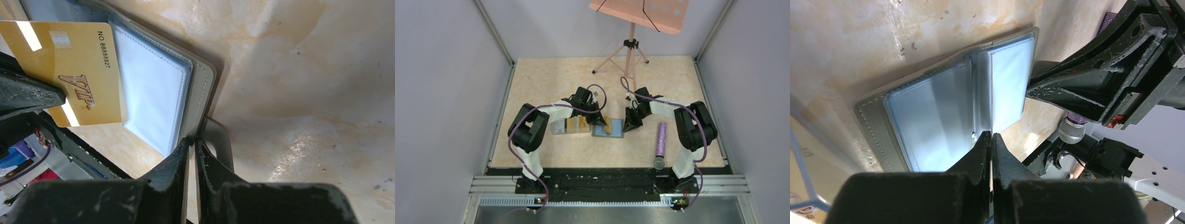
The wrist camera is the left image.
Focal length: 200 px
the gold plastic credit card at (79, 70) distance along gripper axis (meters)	0.024
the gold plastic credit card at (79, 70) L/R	left
